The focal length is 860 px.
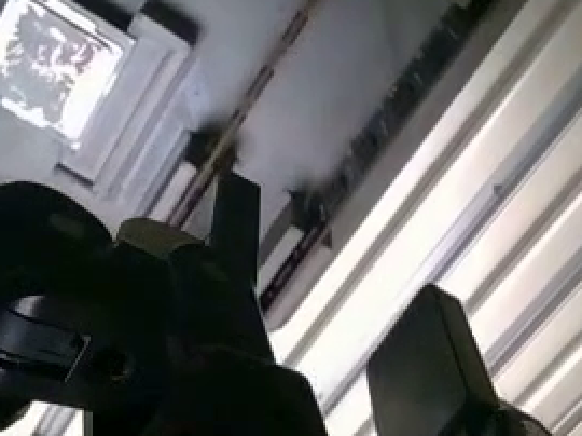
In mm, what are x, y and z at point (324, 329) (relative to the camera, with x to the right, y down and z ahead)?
(12, 39, 295)

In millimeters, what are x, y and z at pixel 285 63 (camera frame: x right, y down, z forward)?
(-2, -44, 250)

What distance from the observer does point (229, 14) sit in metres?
0.246

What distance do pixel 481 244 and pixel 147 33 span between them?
125 millimetres

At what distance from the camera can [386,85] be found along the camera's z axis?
25.2 cm

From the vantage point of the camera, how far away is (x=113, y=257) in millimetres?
107

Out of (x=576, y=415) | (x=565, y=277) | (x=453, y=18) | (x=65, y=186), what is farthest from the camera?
(x=576, y=415)

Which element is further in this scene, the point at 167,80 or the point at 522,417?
the point at 167,80

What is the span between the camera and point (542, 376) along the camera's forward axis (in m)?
0.301

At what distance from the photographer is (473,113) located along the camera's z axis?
26.4 cm

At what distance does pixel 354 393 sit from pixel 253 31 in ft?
0.440

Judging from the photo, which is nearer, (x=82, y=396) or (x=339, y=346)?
(x=82, y=396)

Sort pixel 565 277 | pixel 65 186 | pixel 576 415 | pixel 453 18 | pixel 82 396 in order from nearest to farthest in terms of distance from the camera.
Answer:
pixel 82 396
pixel 453 18
pixel 65 186
pixel 565 277
pixel 576 415

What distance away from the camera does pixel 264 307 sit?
259 millimetres

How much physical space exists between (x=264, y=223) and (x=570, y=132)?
0.099 meters

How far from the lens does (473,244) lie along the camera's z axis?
28.1 centimetres

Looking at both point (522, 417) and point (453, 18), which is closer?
point (522, 417)

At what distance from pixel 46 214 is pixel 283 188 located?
0.161 meters

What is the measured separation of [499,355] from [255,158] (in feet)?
0.369

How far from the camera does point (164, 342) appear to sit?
0.104 meters

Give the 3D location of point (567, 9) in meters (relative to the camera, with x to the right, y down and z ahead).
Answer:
(0.080, -0.060, 0.251)

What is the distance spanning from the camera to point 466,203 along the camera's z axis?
10.84 inches

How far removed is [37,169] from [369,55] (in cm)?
10.6
